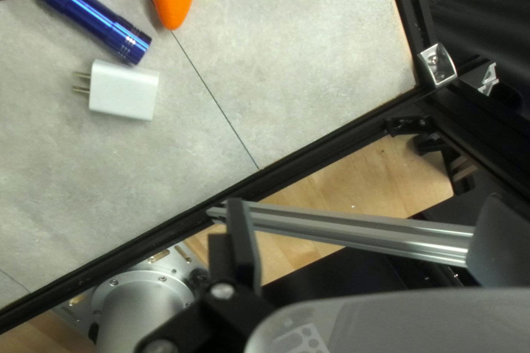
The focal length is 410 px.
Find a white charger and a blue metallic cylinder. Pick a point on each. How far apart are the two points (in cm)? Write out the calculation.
White charger: at (121, 91), depth ≈ 32.5 cm
Blue metallic cylinder: at (128, 41), depth ≈ 30.9 cm
Gap across the image ≈ 3.4 cm
Depth gap = 32.5 - 30.9 = 1.6 cm
Distance = sqrt(gap across the image^2 + depth gap^2) = sqrt(3.4^2 + 1.6^2) = 3.8 cm
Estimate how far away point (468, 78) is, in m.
0.343
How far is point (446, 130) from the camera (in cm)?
32.2
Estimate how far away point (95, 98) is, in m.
0.327
